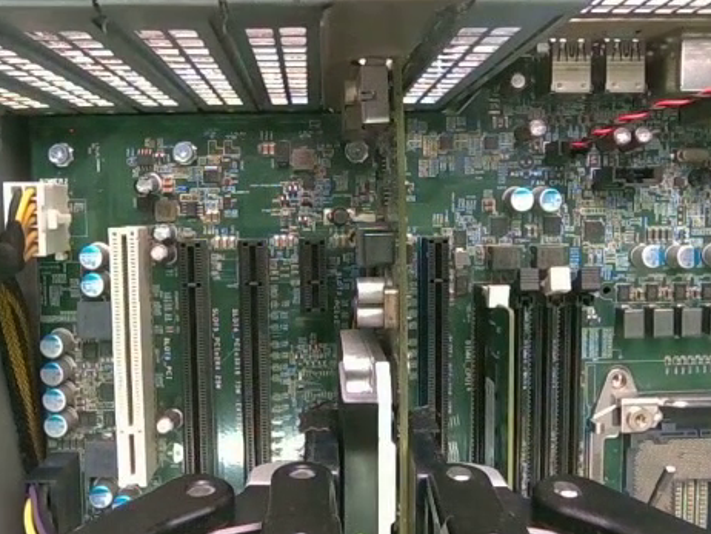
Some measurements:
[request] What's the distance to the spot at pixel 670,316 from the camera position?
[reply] ~8.4 in
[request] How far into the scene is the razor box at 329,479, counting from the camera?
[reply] not in this picture
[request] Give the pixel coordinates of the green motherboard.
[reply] 274,177
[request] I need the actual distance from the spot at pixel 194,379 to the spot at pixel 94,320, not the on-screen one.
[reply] ~1.5 in
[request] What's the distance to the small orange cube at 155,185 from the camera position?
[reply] not found
